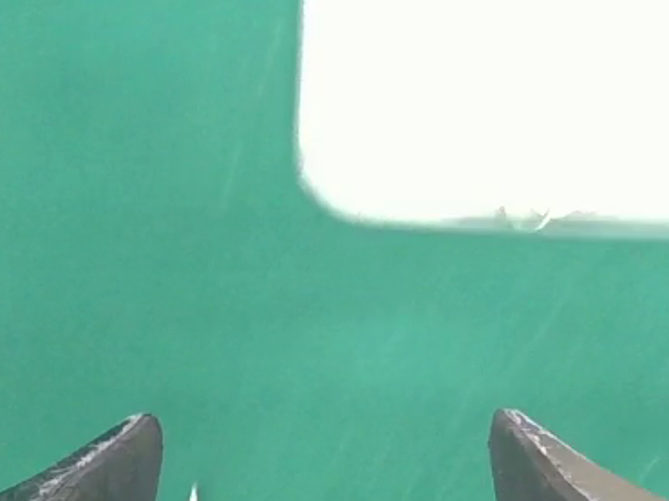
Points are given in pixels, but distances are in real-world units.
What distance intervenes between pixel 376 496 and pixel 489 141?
0.172 meters

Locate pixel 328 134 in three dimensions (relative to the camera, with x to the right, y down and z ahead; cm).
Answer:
(-0.3, -5.3, 33.0)

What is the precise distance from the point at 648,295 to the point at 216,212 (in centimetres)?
20.6

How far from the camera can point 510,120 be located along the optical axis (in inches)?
13.05

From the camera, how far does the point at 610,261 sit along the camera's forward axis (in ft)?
1.075

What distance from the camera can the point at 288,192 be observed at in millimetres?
329

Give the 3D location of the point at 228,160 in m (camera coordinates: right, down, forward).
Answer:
(-0.048, -0.041, 0.330)

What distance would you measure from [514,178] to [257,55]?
5.19 inches

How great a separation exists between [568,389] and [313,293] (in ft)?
0.419

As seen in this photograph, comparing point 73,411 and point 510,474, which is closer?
point 510,474

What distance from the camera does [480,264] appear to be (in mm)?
327

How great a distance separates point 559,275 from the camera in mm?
327

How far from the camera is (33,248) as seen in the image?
32.5cm

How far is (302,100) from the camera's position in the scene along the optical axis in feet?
1.089

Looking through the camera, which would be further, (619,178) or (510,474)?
(619,178)

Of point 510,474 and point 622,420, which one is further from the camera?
point 622,420

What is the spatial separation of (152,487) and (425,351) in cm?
20.1

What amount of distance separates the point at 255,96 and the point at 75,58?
0.084 meters

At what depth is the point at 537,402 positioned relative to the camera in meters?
0.322

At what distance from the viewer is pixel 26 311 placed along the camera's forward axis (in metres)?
0.323

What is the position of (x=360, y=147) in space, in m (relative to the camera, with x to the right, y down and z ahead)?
(0.012, -0.047, 0.330)
